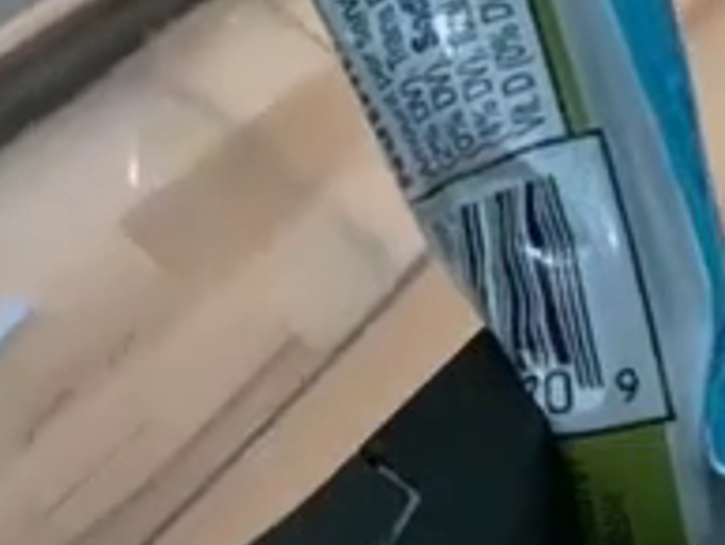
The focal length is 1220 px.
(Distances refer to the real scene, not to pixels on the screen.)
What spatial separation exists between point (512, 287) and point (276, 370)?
1.163 ft

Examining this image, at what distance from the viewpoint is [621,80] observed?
0.078 meters

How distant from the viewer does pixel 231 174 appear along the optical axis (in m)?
0.463

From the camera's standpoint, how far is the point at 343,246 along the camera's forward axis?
45.5 centimetres

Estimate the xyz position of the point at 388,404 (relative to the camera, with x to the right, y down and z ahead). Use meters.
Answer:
(0.011, 0.045, 0.430)

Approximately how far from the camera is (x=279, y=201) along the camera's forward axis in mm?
460

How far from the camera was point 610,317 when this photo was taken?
78 mm

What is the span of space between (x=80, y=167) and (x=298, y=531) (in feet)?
1.328

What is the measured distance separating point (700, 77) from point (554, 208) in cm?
46.1

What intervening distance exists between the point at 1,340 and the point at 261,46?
15.1 centimetres

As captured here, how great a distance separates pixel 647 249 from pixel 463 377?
0.057 ft

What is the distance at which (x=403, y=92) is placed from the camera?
0.080 metres

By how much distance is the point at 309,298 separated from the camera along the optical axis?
44.4 centimetres

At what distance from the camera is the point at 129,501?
406mm

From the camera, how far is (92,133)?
0.464 m

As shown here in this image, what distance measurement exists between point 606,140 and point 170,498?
0.348 m

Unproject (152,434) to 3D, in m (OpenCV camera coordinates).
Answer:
(-0.067, 0.051, 0.416)

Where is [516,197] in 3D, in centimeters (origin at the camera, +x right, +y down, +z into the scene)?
(1.0, -0.5, 7.9)
